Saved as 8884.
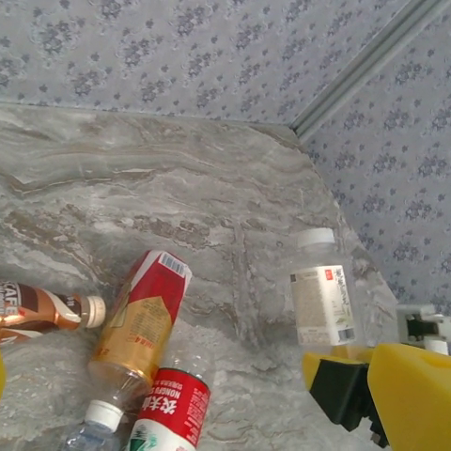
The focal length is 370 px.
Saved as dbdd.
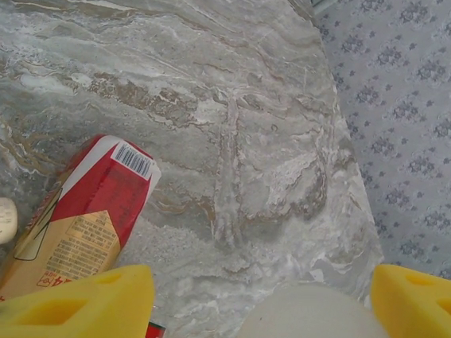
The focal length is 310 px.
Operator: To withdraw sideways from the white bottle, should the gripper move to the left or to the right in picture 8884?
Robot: Left
